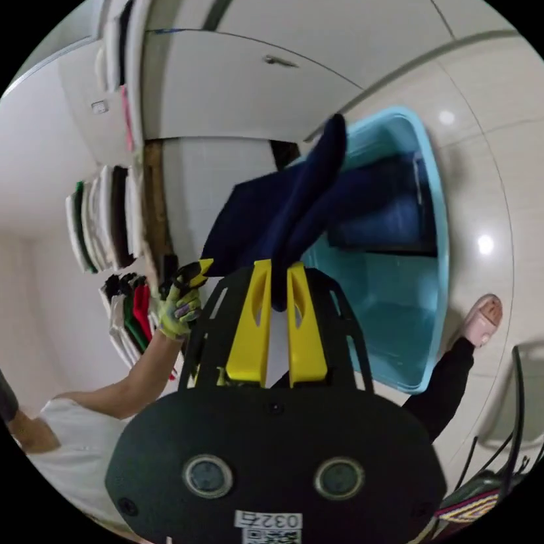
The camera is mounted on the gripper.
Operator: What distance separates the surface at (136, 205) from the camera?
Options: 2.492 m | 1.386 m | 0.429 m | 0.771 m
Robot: 0.429 m
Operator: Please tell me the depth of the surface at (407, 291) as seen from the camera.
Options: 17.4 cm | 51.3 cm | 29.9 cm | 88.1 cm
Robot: 51.3 cm
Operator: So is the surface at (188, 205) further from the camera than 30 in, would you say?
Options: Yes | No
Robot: No
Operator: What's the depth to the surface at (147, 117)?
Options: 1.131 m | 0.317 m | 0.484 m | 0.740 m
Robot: 0.317 m
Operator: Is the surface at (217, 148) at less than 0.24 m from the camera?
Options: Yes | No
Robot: No
